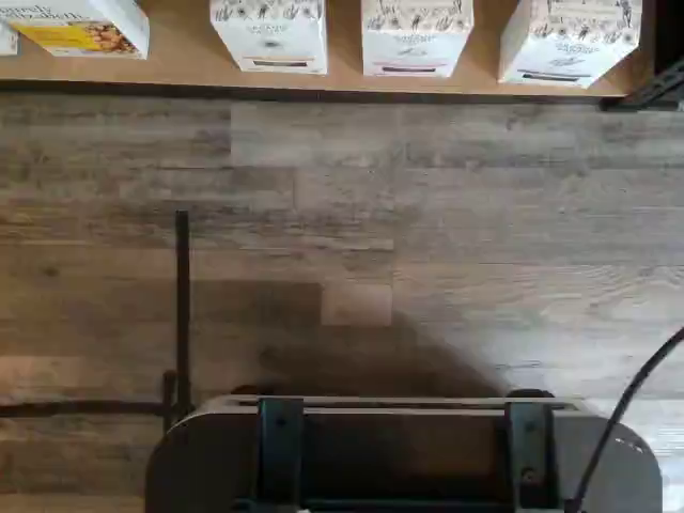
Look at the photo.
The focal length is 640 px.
Between the shelf board seen at (182, 60) and pixel (228, 428), what's the distance?
53.2cm
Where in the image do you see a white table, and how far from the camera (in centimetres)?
not visible
